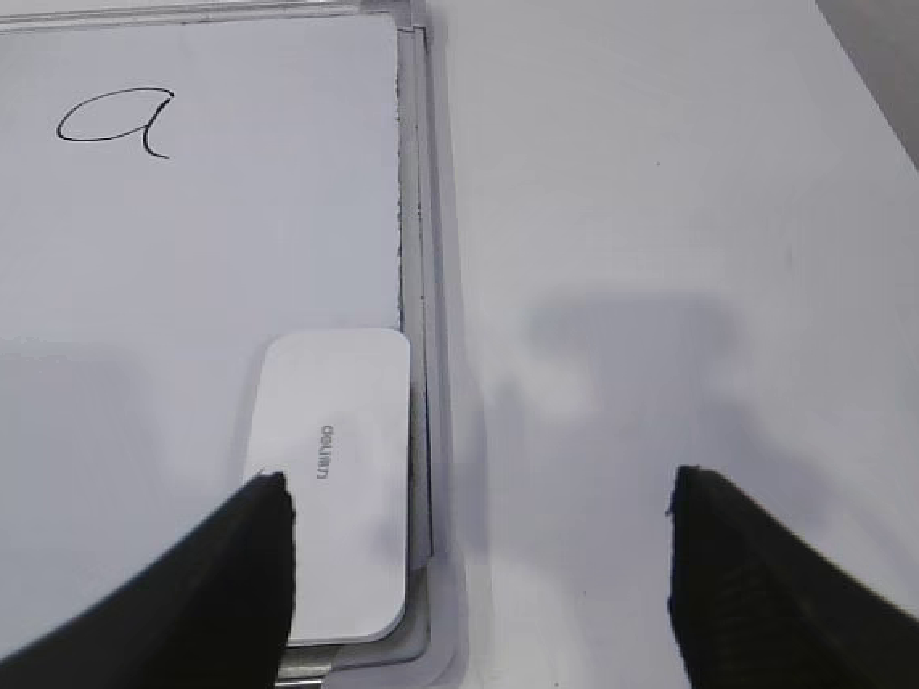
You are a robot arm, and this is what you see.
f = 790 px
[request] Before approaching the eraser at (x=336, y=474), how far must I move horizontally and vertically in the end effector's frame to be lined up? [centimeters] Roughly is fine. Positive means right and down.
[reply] (-5, 9)
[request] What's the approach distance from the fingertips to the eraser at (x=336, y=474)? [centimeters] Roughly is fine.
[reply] 15
